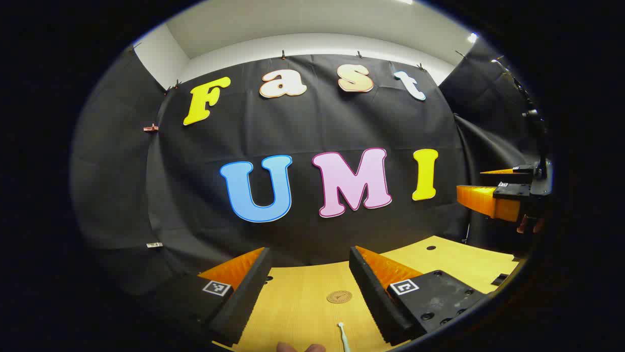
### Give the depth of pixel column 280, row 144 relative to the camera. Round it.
71 centimetres

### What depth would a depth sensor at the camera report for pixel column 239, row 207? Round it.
68 centimetres

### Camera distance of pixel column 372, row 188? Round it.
73 centimetres

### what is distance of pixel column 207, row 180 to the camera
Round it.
68 centimetres

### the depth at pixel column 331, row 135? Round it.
73 centimetres

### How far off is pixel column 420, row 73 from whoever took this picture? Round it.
78 centimetres

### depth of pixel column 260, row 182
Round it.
69 centimetres

